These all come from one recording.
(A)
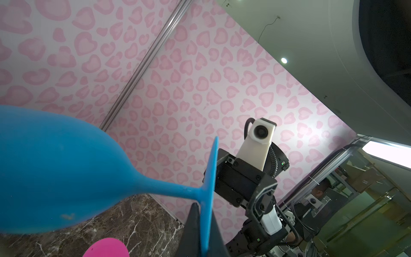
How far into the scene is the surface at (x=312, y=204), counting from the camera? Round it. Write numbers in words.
seventy-two centimetres
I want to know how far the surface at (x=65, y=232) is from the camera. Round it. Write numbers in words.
forty-six centimetres
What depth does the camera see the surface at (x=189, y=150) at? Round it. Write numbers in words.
eighty-three centimetres
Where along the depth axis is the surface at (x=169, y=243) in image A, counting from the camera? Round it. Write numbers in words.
sixty-eight centimetres
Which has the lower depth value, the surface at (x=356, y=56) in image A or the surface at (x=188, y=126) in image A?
the surface at (x=188, y=126) in image A
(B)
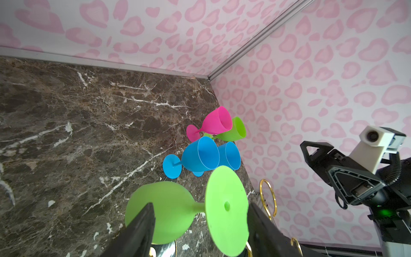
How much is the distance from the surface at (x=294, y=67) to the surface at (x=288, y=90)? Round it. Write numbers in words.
ten centimetres
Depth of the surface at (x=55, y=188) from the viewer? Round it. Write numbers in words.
twenty-eight centimetres
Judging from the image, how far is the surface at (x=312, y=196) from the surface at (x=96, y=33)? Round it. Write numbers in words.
one hundred five centimetres
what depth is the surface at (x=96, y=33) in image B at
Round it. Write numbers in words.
thirty-six centimetres
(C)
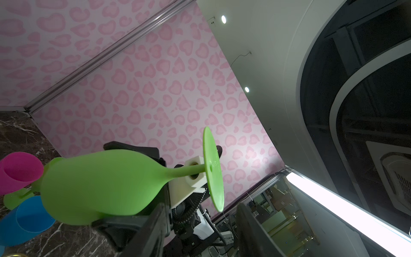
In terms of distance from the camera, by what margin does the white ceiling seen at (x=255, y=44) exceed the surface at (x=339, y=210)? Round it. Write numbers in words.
one hundred sixty-five centimetres
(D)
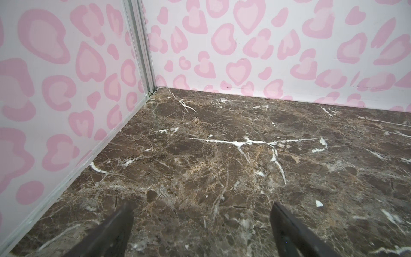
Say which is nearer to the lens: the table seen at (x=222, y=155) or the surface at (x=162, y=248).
the surface at (x=162, y=248)
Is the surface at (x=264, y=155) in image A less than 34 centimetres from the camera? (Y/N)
Y
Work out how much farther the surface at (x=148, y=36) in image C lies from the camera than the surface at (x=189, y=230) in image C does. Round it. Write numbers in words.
forty centimetres
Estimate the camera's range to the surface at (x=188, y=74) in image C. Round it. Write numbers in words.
seventy-seven centimetres
